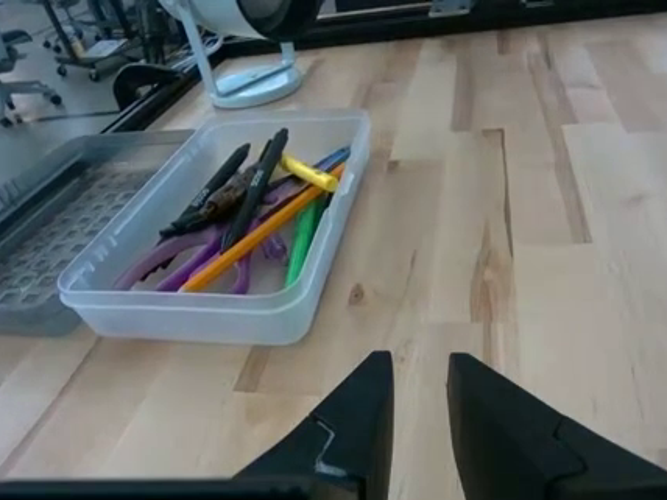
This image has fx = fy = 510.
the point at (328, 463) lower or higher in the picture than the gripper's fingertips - Lower
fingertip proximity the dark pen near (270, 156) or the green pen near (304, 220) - The green pen
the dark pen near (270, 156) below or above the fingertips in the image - Above
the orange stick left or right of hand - Left
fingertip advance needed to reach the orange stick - 18 cm
